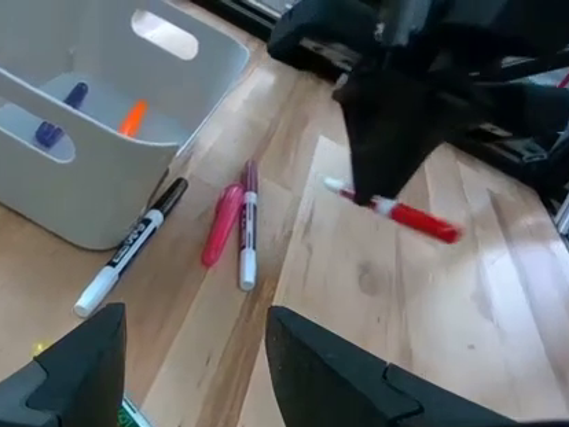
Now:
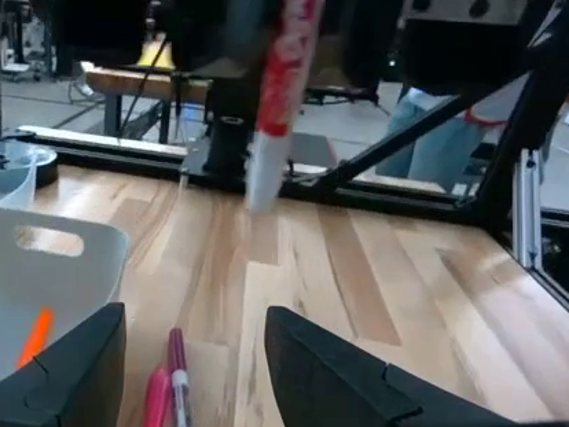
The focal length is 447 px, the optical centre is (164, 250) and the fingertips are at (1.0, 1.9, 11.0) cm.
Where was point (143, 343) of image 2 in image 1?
[218, 165]
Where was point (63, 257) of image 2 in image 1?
[173, 57]
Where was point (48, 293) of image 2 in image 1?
[147, 88]
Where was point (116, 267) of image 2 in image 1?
[225, 83]
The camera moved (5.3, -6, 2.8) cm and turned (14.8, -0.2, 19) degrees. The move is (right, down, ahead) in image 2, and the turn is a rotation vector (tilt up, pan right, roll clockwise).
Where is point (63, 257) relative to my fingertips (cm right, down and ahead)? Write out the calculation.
Same point in image 1: (173, 57)
Lens distortion: small
With the camera's turn undone = (173, 57) rotated by (-14.8, 0.2, -19) degrees = (133, 188)
Shift in x = 133 - 63 = 70 px
Pixels from centre = 133 - 164 = -31 px
Depth = (focal length * move right - pixels from centre * move ahead) / shift = (447 * 5.3 - (-31) * 2.8) / 70 = (2369.1 - (-86.8)) / 70 = 2455.9 / 70 = 35.1 cm
Right of the camera = (x - centre x) * depth / focal length = (63 - 164) * 35.1 / 447 = -7.9 cm
Down from the camera = (y - centre y) * depth / focal length = (257 - 250) * 35.1 / 447 = 0.5 cm
From the fingertips = (right, down, depth) - fingertips = (-7.9, 0.5, 35.1) - (1.0, 1.9, 11.0) = (-8.9, -1.4, 24.1) cm
Between the fingers? no
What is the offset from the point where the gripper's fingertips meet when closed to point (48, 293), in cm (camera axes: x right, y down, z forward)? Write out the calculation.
Same point in image 1: (147, 88)
Lens distortion: small
With the camera's turn undone = (147, 88) rotated by (-14.8, 0.2, -19) degrees = (119, 221)
Shift in y = 221 - 293 = -72 px
Pixels from centre = 221 - 250 = -29 px
Depth = (focal length * move down - pixels from centre * move ahead) / shift = (447 * (-6) - (-29) * 2.8) / (-72) = (-2682 - (-81.2)) / (-72) = -2600.8 / (-72) = 36.1 cm
Right of the camera = (x - centre x) * depth / focal length = (48 - 164) * 36.1 / 447 = -9.4 cm
Down from the camera = (y - centre y) * depth / focal length = (293 - 250) * 36.1 / 447 = 3.5 cm
From the fingertips = (right, down, depth) - fingertips = (-9.4, 3.5, 36.1) - (1.0, 1.9, 11.0) = (-10.4, 1.6, 25.1) cm
Between the fingers? no
